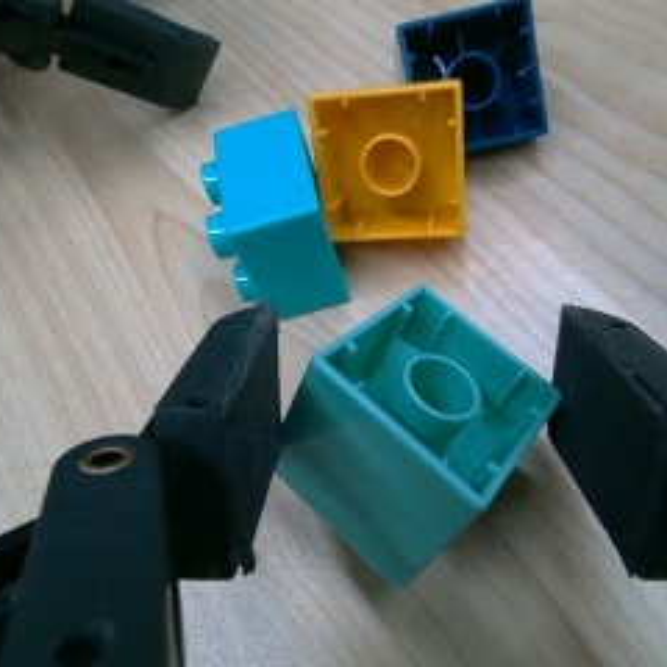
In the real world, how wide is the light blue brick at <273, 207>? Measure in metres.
Approximately 0.023 metres.
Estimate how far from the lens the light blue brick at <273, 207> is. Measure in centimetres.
Maybe 11.7 centimetres.
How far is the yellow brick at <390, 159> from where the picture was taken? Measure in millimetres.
It's about 132 millimetres away.
